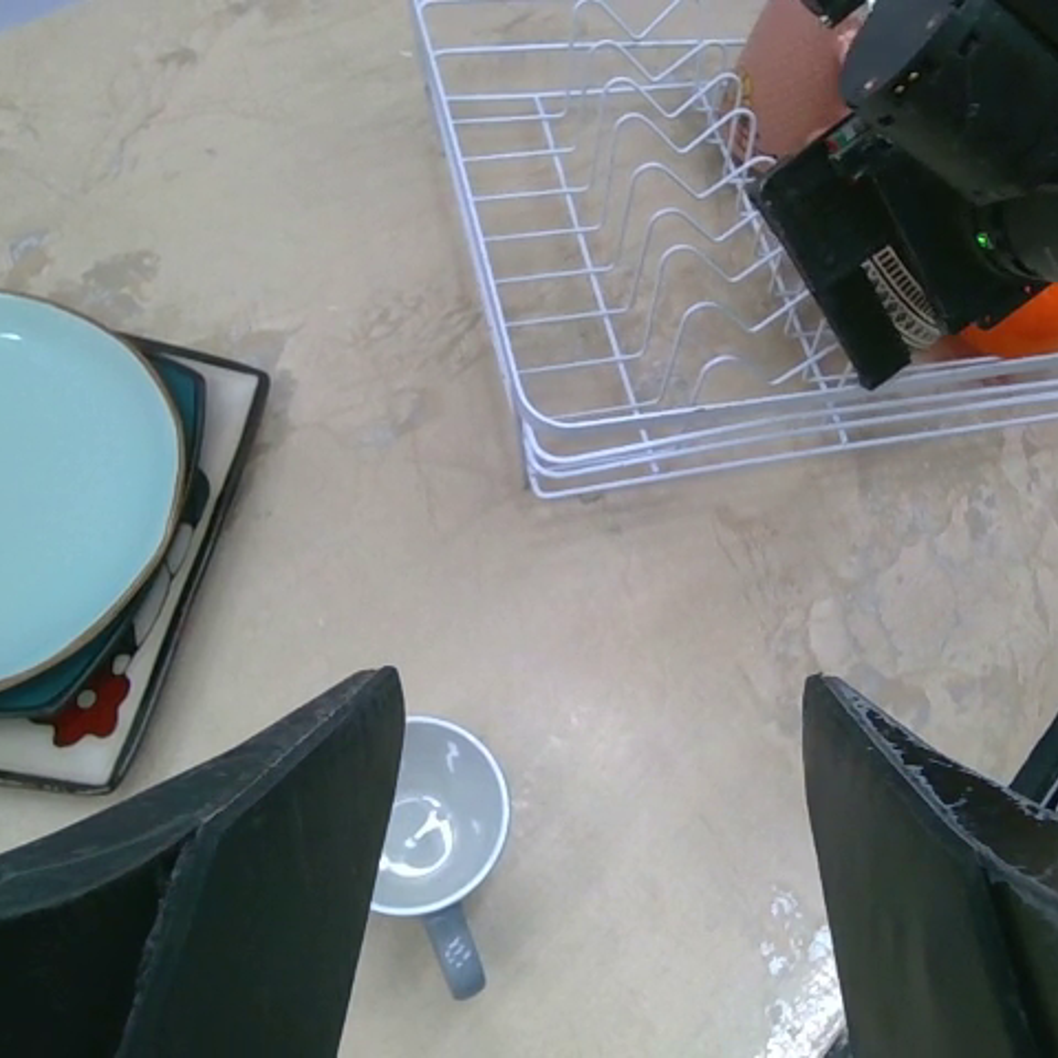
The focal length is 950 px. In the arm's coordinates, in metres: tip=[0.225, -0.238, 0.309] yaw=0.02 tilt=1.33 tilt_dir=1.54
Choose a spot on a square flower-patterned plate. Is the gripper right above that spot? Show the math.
Square flower-patterned plate: pixel (67, 750)
Spot straight below the gripper: (499, 906)
Error right in the picture ~ -0.179 m
Error up in the picture ~ 0.052 m
Picture right, in the arm's axes = (cos(yaw), sin(yaw)) = (cos(0.02), sin(0.02)) = (1.000, 0.020)
Picture up, in the arm's axes = (-sin(yaw), cos(yaw)) = (-0.020, 1.000)
Move = error right * picture right + error up * picture up = -0.179 * (1.000, 0.020) + 0.052 * (-0.020, 1.000) = (-0.180, 0.048) m
Goal = tip + move = (0.225, -0.238) + (-0.180, 0.048) = (0.045, -0.190) m
Length of the move = sqrt((-0.180)**2 + 0.048**2) = 0.186 m
Lined up (within 0.02 m)? 0.186 >= 0.02, so no
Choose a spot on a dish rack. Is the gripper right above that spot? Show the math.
Dish rack: pixel (677, 373)
Spot straight below the gripper: (499, 906)
Error right in the picture ~ 0.081 m
Error up in the picture ~ 0.285 m
Picture right, in the arm's axes = (cos(yaw), sin(yaw)) = (cos(0.02), sin(0.02)) = (1.000, 0.020)
Picture up, in the arm's axes = (-sin(yaw), cos(yaw)) = (-0.020, 1.000)
Move = error right * picture right + error up * picture up = 0.081 * (1.000, 0.020) + 0.285 * (-0.020, 1.000) = (0.075, 0.287) m
Goal = tip + move = (0.225, -0.238) + (0.075, 0.287) = (0.300, 0.049) m
Length of the move = sqrt(0.075**2 + 0.287**2) = 0.297 m
Lined up (within 0.02 m)? 0.297 >= 0.02, so no
